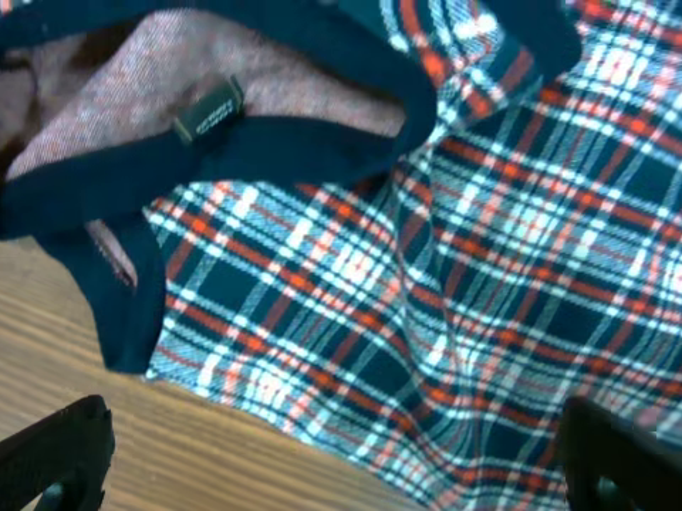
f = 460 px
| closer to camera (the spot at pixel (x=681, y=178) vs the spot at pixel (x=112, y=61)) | spot at pixel (x=112, y=61) |
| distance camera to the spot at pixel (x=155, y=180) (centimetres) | 19 |
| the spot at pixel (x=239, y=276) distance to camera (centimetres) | 21 |
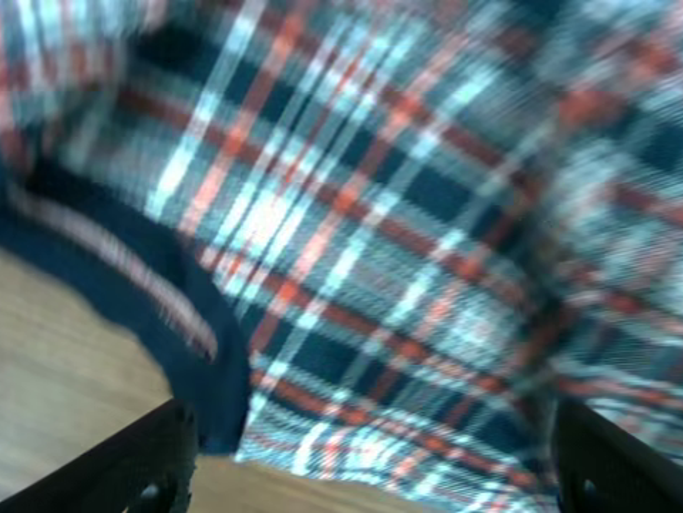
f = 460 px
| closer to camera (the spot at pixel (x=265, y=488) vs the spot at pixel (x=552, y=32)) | spot at pixel (x=552, y=32) |
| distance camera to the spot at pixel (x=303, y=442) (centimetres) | 20 |
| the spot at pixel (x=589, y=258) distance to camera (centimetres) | 16 |
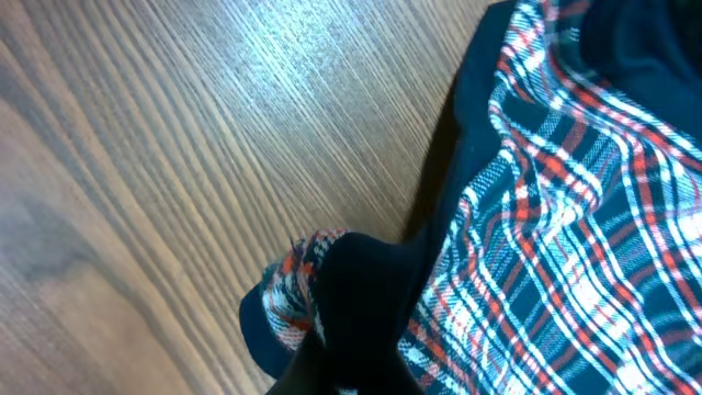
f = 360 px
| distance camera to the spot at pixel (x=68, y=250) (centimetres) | 20 |
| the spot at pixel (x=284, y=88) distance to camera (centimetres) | 20 |
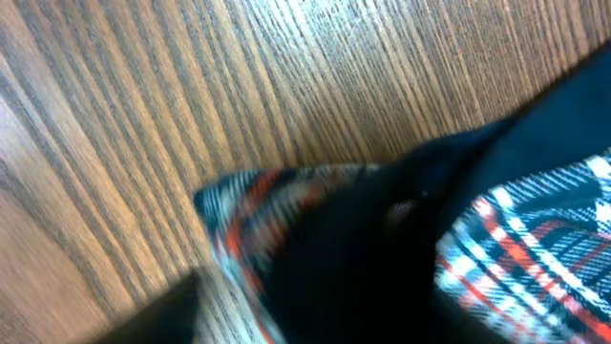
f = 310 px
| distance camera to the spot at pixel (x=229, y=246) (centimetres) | 11 |
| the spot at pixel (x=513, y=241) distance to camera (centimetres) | 10 |
